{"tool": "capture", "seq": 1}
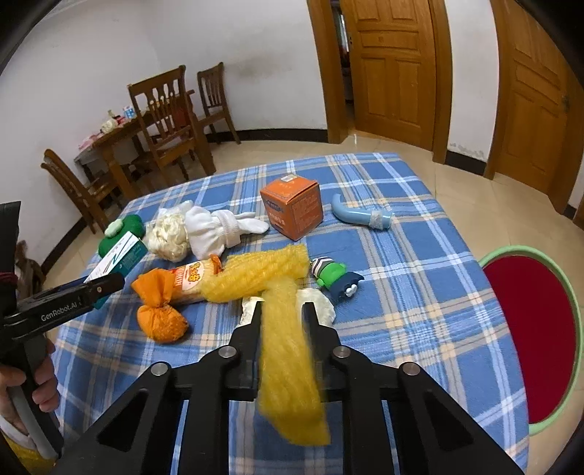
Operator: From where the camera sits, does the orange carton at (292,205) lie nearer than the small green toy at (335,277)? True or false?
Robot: false
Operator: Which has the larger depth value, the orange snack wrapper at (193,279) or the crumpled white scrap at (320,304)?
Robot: the orange snack wrapper
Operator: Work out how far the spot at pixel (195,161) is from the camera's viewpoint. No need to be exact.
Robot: 206 cm
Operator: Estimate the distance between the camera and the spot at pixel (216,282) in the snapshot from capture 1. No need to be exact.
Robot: 16 cm
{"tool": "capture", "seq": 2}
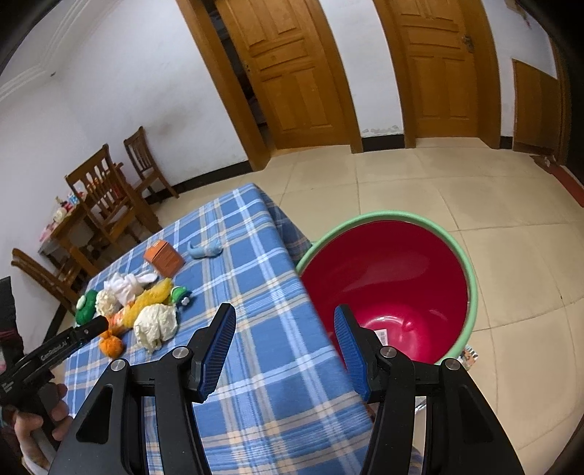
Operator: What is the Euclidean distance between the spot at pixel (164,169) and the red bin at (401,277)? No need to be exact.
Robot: 249 cm
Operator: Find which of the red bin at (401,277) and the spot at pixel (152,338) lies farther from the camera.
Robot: the red bin at (401,277)
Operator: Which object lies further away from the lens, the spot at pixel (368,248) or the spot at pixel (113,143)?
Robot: the spot at pixel (113,143)
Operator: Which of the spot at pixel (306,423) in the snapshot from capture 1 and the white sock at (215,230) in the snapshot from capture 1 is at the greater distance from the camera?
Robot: the white sock at (215,230) in the snapshot from capture 1
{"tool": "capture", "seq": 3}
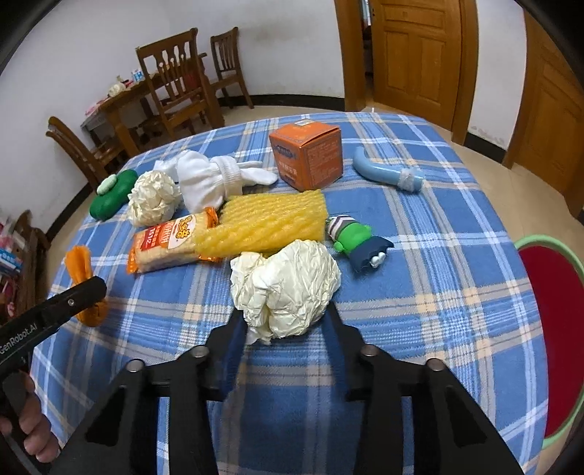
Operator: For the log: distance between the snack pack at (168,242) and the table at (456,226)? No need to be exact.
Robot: 23 cm
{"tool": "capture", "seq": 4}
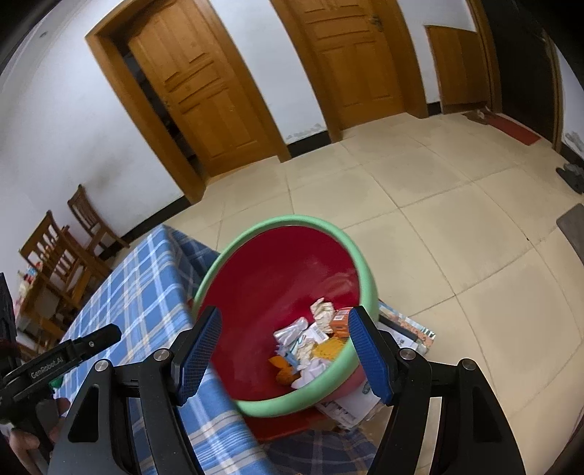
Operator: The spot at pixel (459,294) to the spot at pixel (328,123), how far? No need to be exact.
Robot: 152 cm
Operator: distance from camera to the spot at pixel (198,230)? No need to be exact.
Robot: 157 cm
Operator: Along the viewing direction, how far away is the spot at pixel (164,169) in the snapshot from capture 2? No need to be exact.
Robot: 209 cm
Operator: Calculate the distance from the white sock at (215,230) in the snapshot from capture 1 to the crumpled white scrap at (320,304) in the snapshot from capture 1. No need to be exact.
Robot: 13 cm
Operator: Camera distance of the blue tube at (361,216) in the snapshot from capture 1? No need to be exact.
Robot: 22 cm
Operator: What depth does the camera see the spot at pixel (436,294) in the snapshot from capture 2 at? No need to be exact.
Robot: 29 cm
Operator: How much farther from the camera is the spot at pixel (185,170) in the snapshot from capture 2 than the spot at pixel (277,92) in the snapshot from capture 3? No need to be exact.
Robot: 33 cm
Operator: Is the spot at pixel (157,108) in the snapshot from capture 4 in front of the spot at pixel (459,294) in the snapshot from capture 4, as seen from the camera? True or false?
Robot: false
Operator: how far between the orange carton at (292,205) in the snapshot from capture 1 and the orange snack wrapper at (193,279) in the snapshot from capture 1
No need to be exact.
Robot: 11 cm
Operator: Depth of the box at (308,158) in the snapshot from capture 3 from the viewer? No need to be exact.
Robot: 16 cm
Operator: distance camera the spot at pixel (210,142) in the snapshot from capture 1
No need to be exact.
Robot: 239 cm
